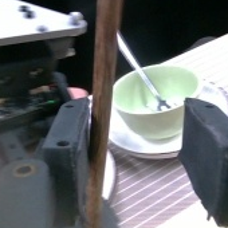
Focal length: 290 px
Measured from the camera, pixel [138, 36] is 156.0cm away.
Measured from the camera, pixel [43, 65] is 15.5cm away.
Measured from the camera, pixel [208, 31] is 183.5cm away.
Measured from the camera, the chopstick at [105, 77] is 8.3cm away.
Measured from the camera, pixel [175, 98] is 43.1cm away.
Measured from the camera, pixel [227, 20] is 166.0cm away.
